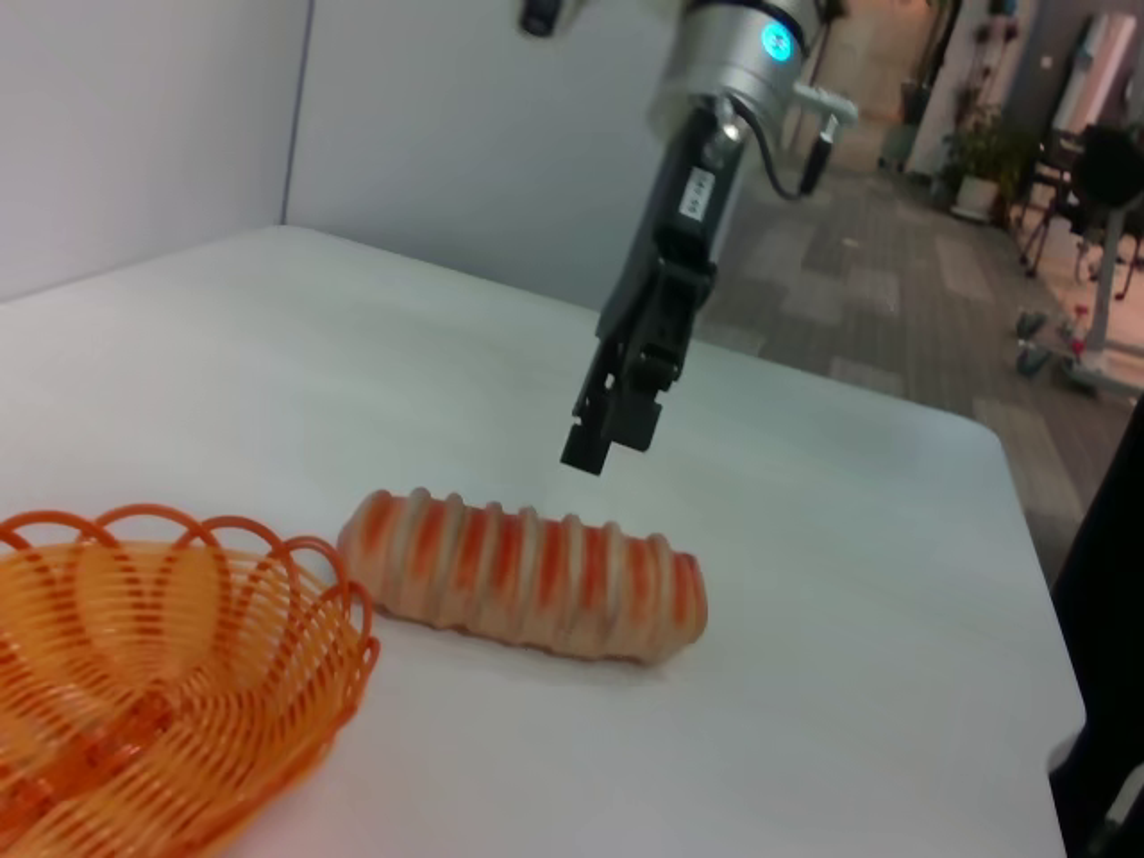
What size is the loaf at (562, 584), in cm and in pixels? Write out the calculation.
True size ≈ 15.2 cm
Edge pixels: (339, 538), (705, 614)
Size in the image = √((705 - 339)² + (614 - 538)²) = 374 px
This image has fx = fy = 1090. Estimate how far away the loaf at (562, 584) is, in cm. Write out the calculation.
Depth = focal length · true size / size in the image = 1090 · 15.2 / 374 = 44.3 cm
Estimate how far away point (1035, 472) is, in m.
2.527
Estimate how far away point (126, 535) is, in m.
0.449
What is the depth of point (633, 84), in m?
0.899
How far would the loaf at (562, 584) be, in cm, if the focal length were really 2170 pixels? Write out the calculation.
Depth = focal length · true size / size in the image = 2170 · 15.2 / 374 = 88.2 cm
